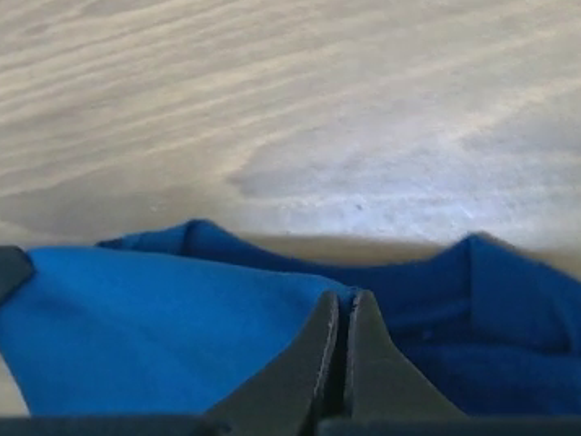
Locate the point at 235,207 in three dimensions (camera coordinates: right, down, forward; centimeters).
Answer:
(-2.4, -0.5, 29.1)

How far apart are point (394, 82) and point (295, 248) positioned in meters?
0.08

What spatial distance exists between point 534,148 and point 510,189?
1.7 centimetres

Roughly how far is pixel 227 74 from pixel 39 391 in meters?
0.16

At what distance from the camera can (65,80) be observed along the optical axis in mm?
346

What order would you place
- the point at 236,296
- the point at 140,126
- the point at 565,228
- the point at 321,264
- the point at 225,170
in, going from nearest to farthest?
the point at 565,228, the point at 236,296, the point at 321,264, the point at 225,170, the point at 140,126

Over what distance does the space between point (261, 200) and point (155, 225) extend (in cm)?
6.2

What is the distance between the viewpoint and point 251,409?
0.08m

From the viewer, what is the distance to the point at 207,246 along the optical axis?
293mm

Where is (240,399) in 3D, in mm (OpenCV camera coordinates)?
(-7, 25, 88)

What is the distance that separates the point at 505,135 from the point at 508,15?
1.71 inches

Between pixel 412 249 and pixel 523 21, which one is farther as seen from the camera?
pixel 412 249

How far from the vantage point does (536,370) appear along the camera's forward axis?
21.6 centimetres

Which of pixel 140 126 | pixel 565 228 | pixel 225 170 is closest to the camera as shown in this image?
pixel 565 228

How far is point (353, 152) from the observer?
0.26 metres

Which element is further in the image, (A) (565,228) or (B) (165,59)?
(B) (165,59)

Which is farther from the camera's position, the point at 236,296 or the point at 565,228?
the point at 236,296

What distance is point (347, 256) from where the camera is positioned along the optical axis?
26.2cm

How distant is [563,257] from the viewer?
0.706ft

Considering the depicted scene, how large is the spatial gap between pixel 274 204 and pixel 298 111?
41 millimetres

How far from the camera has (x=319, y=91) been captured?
266 mm

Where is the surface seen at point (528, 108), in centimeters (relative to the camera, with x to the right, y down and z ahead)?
(8.5, -3.9, 22.0)

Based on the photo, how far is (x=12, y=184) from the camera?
14.65 inches
